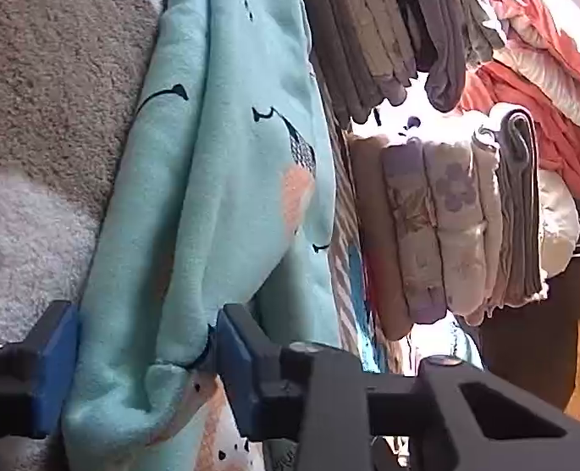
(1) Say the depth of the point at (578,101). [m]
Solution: 1.147
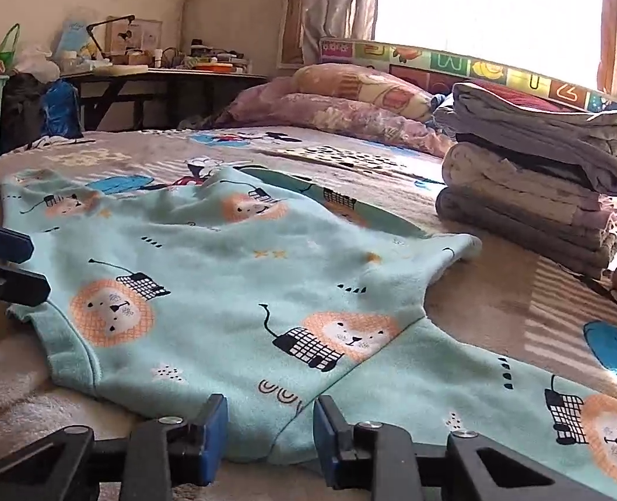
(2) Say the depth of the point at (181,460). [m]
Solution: 0.088
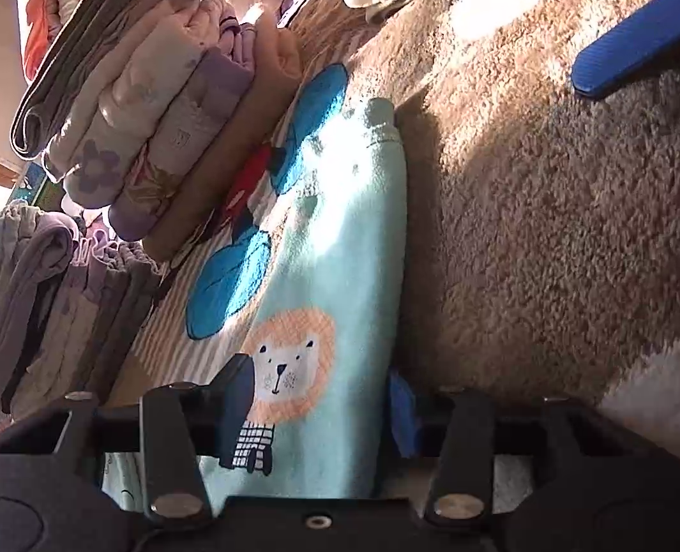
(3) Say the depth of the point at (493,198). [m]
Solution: 0.139
